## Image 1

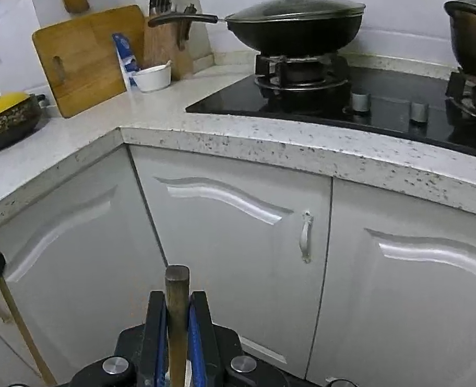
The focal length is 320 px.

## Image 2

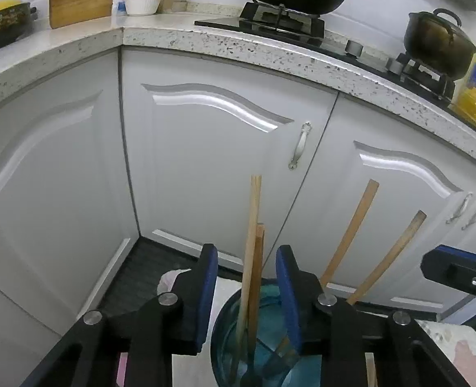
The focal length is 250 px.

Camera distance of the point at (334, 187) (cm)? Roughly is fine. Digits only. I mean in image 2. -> 52
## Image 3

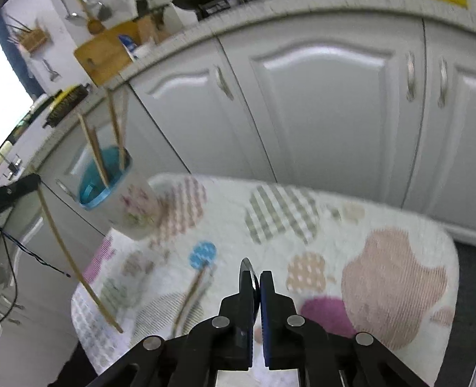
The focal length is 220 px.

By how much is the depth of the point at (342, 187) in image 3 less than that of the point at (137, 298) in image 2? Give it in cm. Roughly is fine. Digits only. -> 11
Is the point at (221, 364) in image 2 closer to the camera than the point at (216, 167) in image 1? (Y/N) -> Y
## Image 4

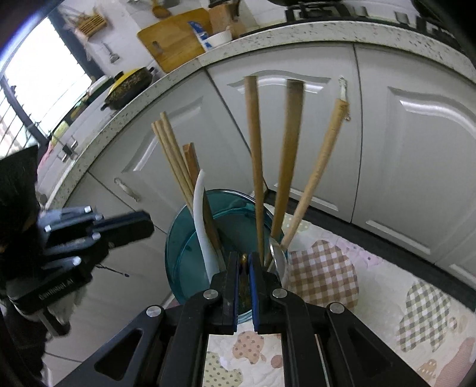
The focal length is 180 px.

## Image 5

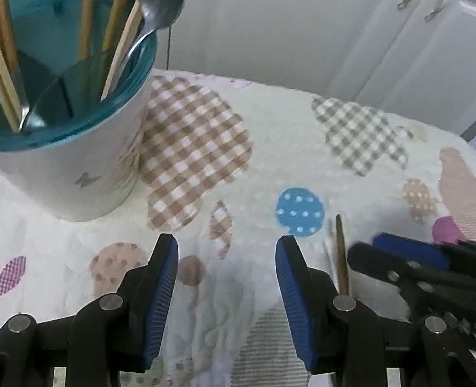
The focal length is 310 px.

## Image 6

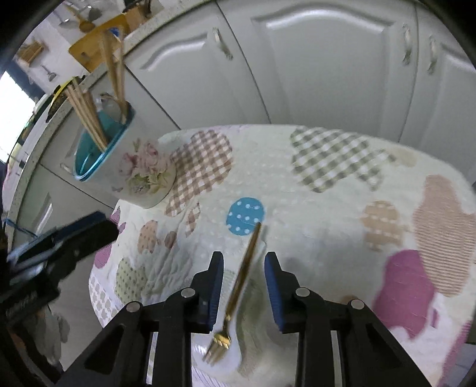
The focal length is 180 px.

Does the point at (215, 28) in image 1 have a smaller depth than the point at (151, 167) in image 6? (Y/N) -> N
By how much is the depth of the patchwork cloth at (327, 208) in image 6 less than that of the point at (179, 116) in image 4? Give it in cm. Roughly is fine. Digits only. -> 32
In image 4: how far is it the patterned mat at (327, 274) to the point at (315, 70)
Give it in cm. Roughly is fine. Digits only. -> 39
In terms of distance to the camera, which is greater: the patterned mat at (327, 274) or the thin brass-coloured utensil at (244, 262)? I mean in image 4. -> patterned mat
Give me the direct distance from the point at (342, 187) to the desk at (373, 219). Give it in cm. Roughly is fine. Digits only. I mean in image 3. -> 45
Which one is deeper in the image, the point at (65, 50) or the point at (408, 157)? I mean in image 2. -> point at (408, 157)
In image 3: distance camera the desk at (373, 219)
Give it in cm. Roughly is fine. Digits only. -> 22
